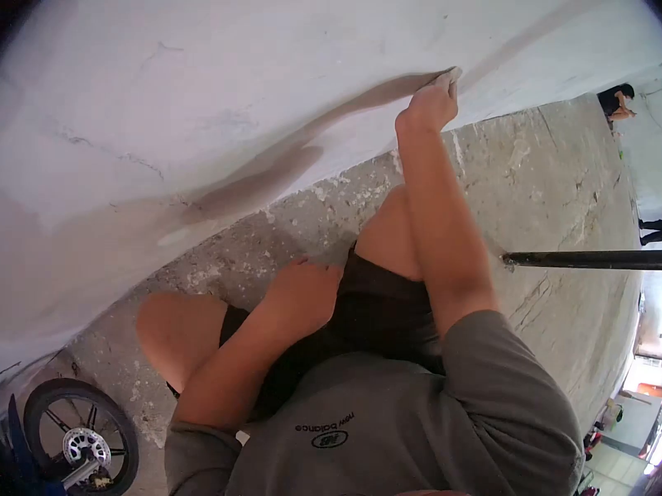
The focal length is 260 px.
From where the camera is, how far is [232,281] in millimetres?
680

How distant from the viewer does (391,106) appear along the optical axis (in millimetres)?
372

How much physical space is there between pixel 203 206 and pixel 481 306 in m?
0.439

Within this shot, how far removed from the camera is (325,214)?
2.457 feet

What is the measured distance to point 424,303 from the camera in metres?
0.344

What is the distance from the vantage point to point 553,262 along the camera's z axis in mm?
747

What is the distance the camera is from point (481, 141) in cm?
88.7

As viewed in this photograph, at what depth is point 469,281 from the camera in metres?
0.258

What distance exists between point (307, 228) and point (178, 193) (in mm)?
465

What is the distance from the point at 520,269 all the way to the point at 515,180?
420 millimetres

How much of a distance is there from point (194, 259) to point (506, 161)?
130.2 cm

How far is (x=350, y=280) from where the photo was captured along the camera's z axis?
1.402 feet

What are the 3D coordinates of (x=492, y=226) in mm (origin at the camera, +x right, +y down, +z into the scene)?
(654, -91, 891)

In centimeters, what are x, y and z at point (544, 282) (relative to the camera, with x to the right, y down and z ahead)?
(109.6, 17.7, 96.9)

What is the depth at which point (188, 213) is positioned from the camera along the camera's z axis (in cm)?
38.4

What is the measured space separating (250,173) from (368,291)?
0.885ft

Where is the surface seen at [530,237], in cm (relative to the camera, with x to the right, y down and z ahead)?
(94.9, -5.6, 95.0)
